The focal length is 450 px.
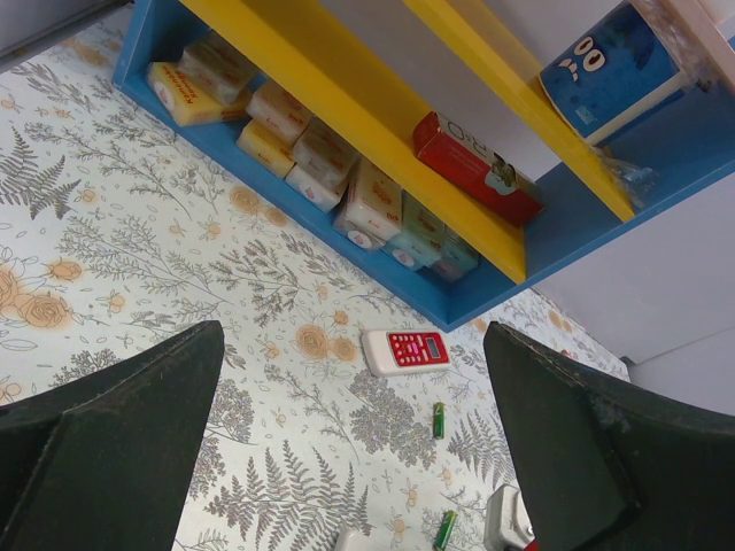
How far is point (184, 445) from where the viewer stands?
4.65 inches

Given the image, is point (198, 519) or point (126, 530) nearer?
point (126, 530)

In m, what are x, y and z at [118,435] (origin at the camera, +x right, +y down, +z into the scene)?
(-0.046, 0.030, 0.086)

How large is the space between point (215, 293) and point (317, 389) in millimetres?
138

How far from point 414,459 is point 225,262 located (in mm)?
288

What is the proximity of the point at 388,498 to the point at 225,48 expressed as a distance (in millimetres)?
521

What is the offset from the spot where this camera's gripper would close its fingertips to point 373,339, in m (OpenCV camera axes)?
(0.019, 0.050, 0.363)

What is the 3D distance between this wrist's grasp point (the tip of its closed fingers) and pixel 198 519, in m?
0.266

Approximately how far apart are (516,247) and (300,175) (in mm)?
282

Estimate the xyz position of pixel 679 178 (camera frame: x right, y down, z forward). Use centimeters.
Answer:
(31.1, -9.8, 43.2)

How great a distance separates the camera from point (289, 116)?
530 millimetres

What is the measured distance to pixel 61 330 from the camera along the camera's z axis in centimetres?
33.5

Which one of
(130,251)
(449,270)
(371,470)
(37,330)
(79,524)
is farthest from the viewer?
(449,270)

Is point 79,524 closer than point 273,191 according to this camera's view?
Yes

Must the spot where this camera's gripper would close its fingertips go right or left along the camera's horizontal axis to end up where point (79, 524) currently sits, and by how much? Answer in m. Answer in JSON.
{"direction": "left", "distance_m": 0.045}

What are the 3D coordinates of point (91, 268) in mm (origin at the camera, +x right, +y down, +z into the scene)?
(-222, -10, 372)

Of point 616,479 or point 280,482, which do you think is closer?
point 616,479

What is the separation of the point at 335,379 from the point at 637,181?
1.231 feet

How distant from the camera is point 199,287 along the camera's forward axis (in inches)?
16.76

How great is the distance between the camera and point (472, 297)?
605mm

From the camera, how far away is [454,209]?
0.511 meters

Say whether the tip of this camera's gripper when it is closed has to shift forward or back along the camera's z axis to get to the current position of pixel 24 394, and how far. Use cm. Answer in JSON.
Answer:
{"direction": "forward", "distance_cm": 15.3}

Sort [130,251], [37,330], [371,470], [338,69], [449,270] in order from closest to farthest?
[37,330] < [130,251] < [371,470] < [338,69] < [449,270]

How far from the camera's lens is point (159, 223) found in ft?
1.419

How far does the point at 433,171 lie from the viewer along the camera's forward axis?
52.4 centimetres

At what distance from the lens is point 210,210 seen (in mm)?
479

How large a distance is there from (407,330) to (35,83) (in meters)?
0.475
